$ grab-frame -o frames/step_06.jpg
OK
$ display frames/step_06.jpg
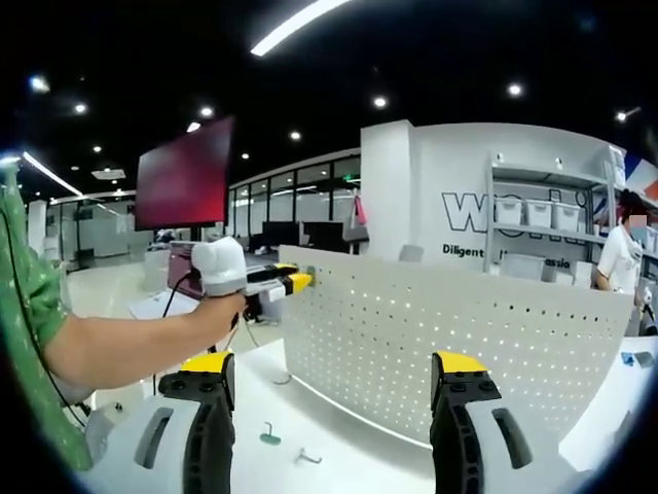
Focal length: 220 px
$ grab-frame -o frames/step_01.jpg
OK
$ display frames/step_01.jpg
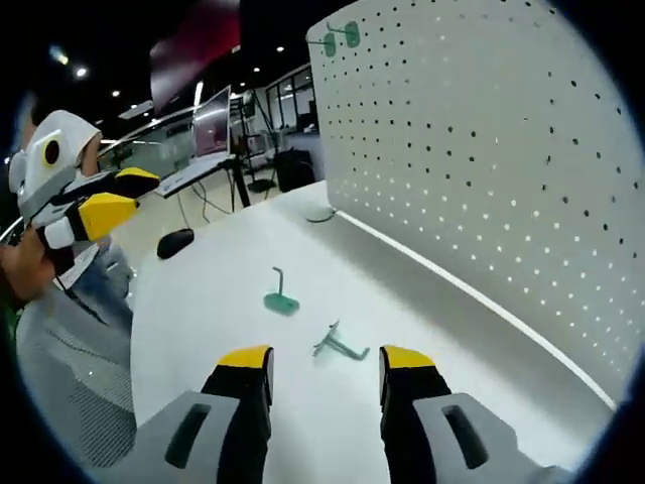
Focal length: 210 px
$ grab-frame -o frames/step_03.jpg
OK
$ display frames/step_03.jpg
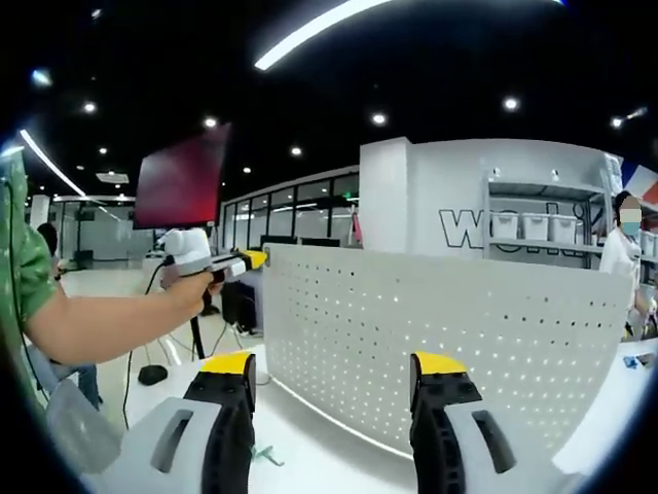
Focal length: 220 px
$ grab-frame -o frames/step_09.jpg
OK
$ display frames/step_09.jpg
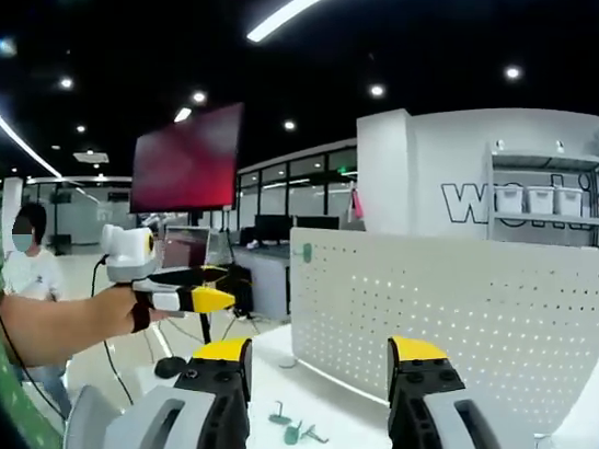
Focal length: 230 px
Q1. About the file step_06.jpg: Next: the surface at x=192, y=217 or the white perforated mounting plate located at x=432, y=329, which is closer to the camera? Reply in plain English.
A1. The white perforated mounting plate located at x=432, y=329 sits closer.

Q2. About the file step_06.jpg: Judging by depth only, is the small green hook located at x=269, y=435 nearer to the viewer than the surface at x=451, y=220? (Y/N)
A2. Y.

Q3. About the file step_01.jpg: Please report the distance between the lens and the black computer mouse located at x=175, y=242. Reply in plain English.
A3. Estimated at 36.3 centimetres.

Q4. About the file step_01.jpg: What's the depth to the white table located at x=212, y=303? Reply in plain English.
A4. I'd estimate 25.1 centimetres.

